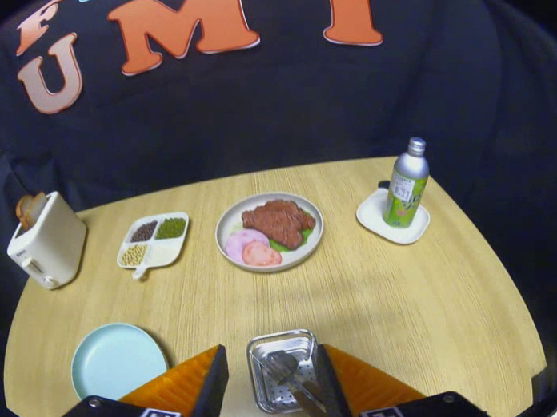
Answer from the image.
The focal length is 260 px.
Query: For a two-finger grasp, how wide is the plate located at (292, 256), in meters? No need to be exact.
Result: Just about 0.21 meters.
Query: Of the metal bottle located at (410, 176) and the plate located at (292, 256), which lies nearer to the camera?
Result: The metal bottle, I think.
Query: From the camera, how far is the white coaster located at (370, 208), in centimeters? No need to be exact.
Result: 52 centimeters or so.
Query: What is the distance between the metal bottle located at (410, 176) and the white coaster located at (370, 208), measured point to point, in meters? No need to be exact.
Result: Straight line: 0.15 meters.
